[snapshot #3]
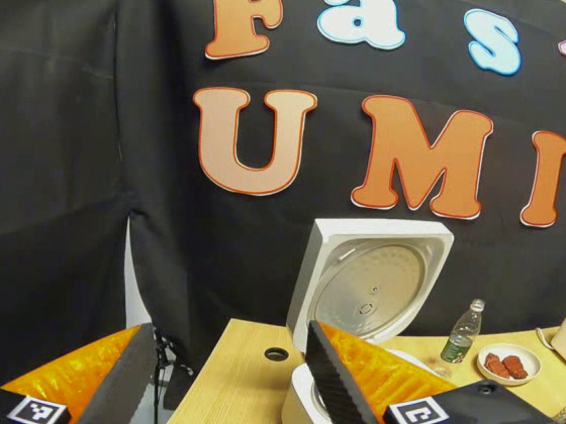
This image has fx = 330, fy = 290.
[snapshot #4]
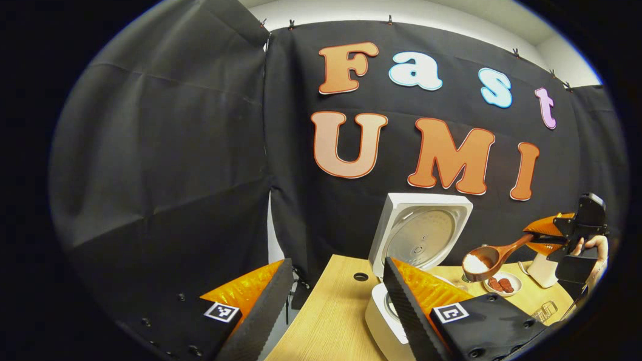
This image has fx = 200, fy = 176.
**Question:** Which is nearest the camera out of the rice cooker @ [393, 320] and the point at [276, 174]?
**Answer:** rice cooker @ [393, 320]

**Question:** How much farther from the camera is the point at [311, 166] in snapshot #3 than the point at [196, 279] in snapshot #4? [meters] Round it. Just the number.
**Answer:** 0.33

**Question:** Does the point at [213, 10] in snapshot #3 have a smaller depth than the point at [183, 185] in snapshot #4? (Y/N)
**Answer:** N

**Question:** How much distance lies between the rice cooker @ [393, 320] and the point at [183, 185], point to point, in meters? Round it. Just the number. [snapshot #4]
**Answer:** 0.64

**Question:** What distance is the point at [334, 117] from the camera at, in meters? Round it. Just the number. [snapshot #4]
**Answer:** 0.79

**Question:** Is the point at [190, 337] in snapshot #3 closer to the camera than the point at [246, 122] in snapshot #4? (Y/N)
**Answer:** N

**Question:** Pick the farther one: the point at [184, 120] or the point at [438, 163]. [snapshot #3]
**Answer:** point at [184, 120]

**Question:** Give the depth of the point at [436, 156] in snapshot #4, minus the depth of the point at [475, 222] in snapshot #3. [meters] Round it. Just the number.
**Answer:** -0.10

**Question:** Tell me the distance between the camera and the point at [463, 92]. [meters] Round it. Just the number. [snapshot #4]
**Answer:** 0.57

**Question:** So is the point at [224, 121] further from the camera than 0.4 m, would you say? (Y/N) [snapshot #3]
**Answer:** Y

